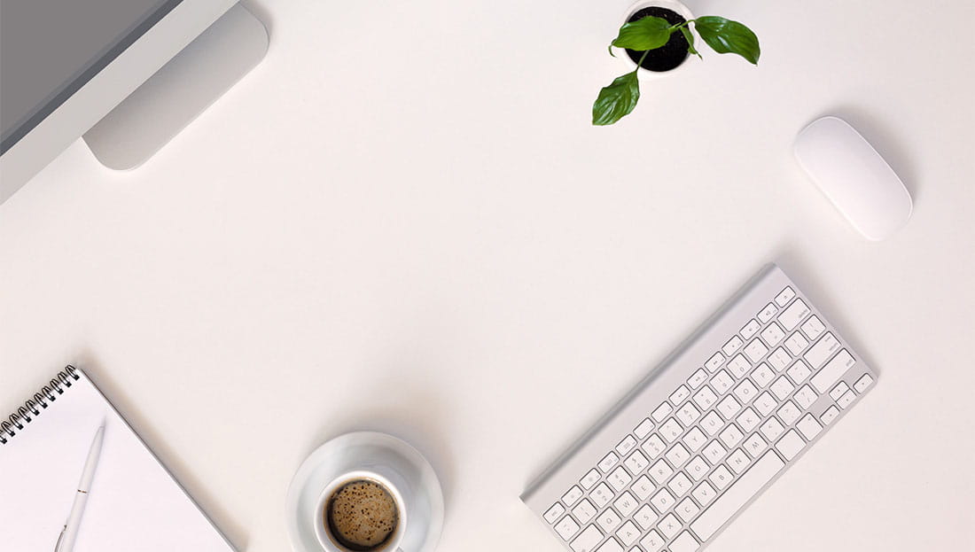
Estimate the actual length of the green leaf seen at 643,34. About 4.5 centimeters
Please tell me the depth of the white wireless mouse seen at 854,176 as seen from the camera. About 89.0 centimeters
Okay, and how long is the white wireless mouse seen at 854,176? About 11.0 centimeters
